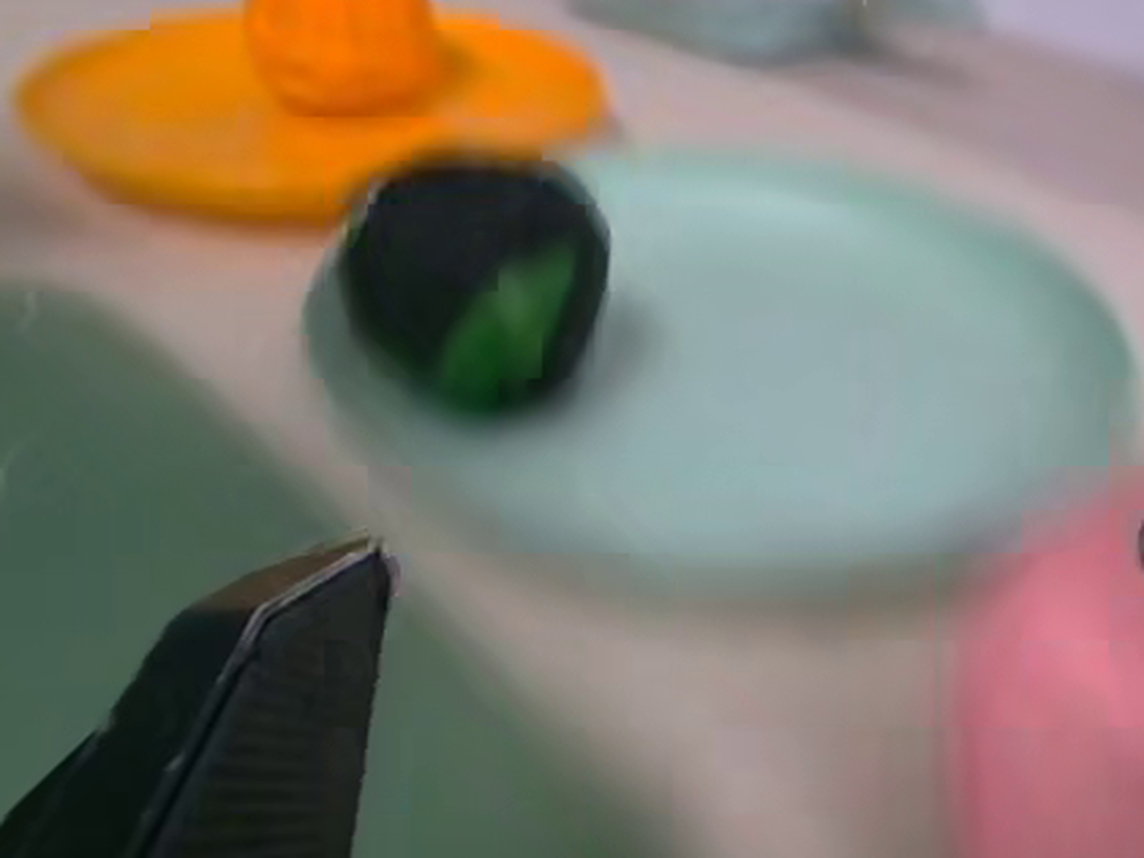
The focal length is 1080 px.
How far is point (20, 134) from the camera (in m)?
0.38
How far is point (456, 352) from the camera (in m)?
0.24
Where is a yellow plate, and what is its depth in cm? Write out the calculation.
Location: (162, 113)
Edges: (20, 114), (600, 121)
Size in the image = √((600 − 20)² + (121 − 114)²) = 580 px
True size ≈ 19.8 cm
Distance from the camera = focal length × true size ÷ size in the image = 1080 × 19.8 ÷ 580 = 36.9 cm
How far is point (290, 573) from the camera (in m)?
0.09
